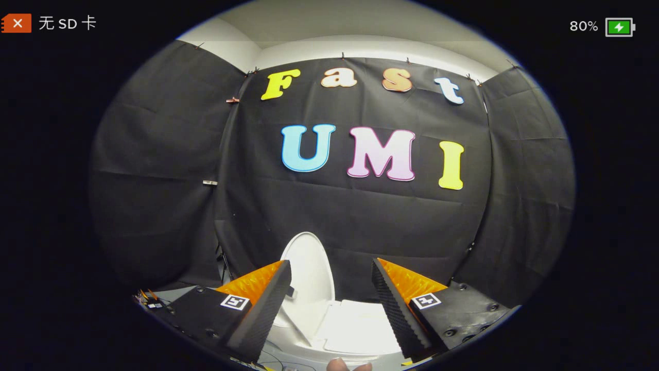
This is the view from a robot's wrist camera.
Operator: Give the depth of pixel (350, 228) relative to the camera.
Robot: 0.924 m.
Operator: What's the camera depth reading for pixel (410, 220)?
Robot: 0.849 m.
Operator: What is the depth separation between pixel (354, 99) and pixel (257, 264), the farther of the two?
Robot: 0.213 m.
Operator: Distance of pixel (321, 191) from camera < 0.4 m?
Robot: No.
Operator: Guess how far pixel (458, 208) is from the lens.
Robot: 0.778 m.
Operator: please estimate depth for pixel (349, 205)
Robot: 0.919 m.
